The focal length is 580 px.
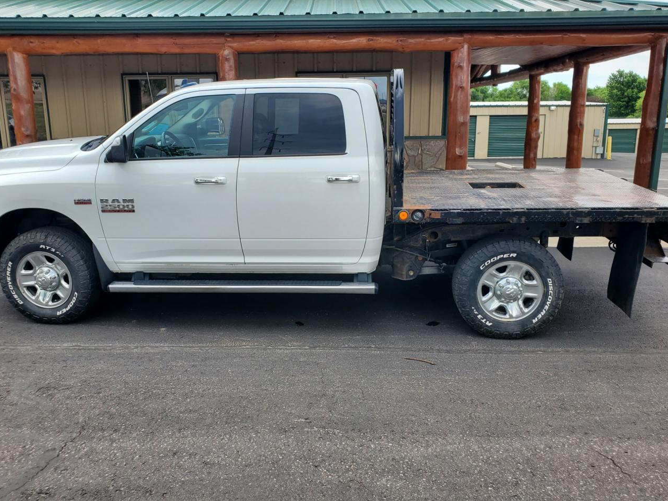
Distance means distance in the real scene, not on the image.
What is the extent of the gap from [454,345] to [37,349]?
345 cm

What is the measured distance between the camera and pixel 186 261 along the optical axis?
5.13 metres

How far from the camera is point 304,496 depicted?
2.93 m

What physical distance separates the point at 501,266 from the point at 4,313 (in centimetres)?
472

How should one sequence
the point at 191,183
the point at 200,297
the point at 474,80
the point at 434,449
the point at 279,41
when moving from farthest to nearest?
the point at 474,80, the point at 279,41, the point at 200,297, the point at 191,183, the point at 434,449

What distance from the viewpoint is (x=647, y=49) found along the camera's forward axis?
9473mm

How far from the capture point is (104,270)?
525cm

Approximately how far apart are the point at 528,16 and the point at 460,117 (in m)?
1.68

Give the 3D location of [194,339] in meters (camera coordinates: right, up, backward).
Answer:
(-1.21, -0.77, -5.03)

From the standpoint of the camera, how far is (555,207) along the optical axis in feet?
15.4

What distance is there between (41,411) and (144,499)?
128 cm

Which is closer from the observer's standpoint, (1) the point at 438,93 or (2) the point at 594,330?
(2) the point at 594,330

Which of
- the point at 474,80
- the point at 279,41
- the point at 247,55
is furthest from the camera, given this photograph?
the point at 474,80

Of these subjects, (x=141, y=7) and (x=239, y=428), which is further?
(x=141, y=7)

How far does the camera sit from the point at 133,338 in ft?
16.5

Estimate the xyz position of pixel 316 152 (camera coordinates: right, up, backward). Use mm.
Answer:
(-148, 825, -4869)

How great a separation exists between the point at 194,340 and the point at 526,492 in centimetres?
300

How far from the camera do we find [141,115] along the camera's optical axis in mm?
4948

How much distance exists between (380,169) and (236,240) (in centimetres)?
137

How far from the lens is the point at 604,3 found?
31.0 ft

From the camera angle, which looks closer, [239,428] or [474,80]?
[239,428]

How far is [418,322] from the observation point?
5472 mm

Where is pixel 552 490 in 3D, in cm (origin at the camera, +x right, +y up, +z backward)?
(110, -121, -298)
